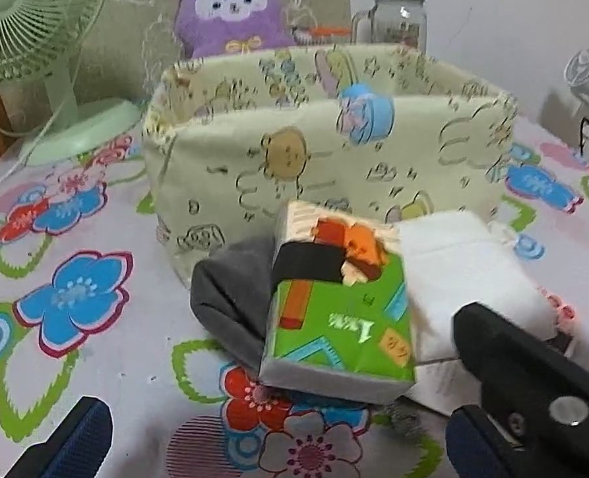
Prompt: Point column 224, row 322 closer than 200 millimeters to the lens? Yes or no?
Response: Yes

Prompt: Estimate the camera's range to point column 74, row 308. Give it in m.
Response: 0.219 meters

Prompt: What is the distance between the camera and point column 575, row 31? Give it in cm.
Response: 63.4 centimeters

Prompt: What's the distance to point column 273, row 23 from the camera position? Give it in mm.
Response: 467 millimeters

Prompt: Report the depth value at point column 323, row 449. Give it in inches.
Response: 5.8 inches

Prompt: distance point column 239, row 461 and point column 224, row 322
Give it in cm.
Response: 5.8 centimeters

